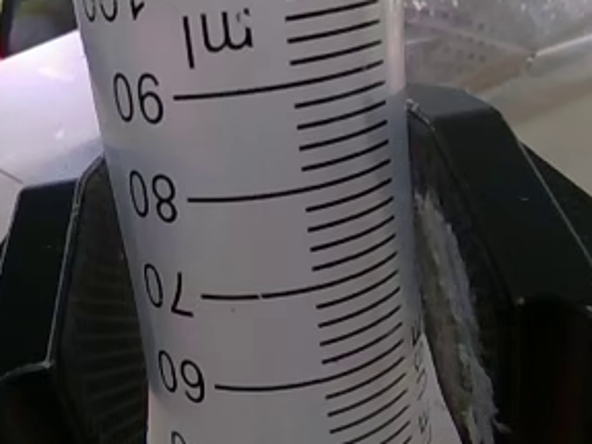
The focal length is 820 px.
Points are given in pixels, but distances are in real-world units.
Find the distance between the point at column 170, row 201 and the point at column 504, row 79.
37 centimetres.

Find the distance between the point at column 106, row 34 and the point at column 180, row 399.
4 centimetres.

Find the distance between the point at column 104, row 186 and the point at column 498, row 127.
4 centimetres.

